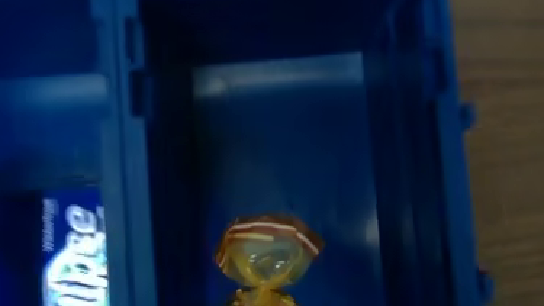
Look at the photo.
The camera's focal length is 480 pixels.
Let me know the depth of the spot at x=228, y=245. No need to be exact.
The spot at x=228, y=245 sits about 0.10 m away.
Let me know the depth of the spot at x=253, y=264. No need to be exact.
The spot at x=253, y=264 sits about 0.10 m away.
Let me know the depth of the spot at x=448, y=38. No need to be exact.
The spot at x=448, y=38 sits about 0.17 m away.
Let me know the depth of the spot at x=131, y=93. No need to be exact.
The spot at x=131, y=93 sits about 0.18 m away.
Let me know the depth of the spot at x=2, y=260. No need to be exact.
The spot at x=2, y=260 sits about 0.20 m away.
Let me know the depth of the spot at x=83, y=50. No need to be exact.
The spot at x=83, y=50 sits about 0.22 m away.
